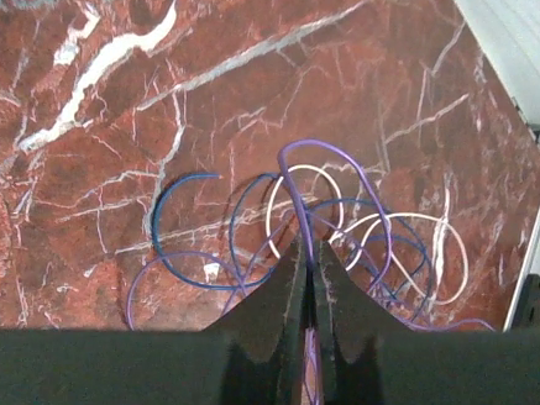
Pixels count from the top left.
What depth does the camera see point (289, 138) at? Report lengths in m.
0.319 m from the camera.
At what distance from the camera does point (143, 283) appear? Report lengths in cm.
Depth: 25.9 cm.
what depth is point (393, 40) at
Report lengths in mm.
Estimated at 388 mm.
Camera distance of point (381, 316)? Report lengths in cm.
Around 8.4 cm.
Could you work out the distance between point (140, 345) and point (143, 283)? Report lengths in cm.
~23.3 cm
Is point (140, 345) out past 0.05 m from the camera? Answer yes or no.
No.
